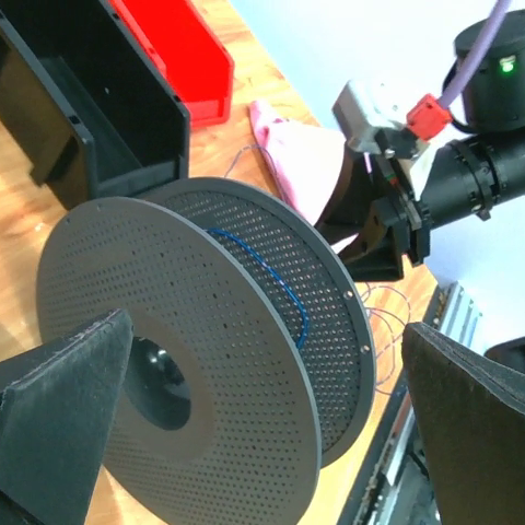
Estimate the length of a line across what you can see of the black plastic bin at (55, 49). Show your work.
Real span ≈ 13.1 cm
Edges: (14, 138), (138, 47)
Span in the image = sqrt((138 - 14)^2 + (138 - 47)^2) = 154 px
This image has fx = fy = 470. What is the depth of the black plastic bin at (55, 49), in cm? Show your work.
Depth = focal length * real span / span in the image = 470 * 13.1 / 154 = 40.0 cm
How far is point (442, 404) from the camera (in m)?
0.114
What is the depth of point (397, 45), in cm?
74.0
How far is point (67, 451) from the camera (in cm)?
10.5
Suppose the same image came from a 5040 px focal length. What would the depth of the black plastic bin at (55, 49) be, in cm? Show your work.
Depth = focal length * real span / span in the image = 5040 * 13.1 / 154 = 428.7 cm
